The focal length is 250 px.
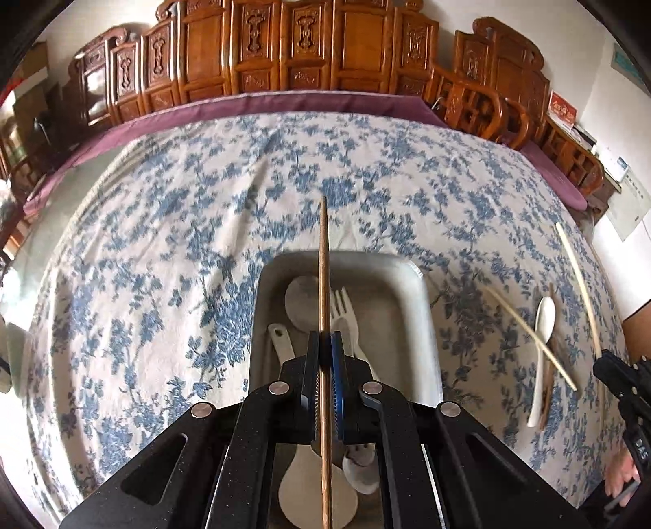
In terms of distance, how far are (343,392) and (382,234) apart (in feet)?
0.729

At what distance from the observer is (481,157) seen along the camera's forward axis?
0.422m

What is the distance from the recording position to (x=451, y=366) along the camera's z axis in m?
0.198

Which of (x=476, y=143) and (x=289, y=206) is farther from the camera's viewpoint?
(x=476, y=143)

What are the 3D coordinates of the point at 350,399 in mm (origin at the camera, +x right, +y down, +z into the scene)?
(9, 42, 78)

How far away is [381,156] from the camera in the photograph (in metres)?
0.367

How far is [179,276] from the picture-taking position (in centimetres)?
23.2

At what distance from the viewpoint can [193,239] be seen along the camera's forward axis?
10.16 inches

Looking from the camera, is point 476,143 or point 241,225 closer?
point 241,225

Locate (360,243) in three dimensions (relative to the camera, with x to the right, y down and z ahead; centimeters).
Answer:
(3.8, -3.5, 26.5)

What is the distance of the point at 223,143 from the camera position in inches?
14.72

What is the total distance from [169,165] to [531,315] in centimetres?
58.9

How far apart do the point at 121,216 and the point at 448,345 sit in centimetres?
45.7

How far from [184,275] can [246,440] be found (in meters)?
0.222

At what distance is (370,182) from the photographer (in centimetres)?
32.4

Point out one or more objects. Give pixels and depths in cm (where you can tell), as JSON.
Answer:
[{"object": "white spoon", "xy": [317, 488]}, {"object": "dark brown chopstick", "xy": [323, 269], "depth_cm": 15.1}, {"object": "blue flowered cloth", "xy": [162, 244], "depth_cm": 25.2}, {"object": "white fork", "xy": [346, 313], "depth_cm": 20.5}, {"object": "gray bin", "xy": [411, 292], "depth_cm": 19.4}]

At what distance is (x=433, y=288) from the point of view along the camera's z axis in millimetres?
241

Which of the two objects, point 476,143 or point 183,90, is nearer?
point 476,143
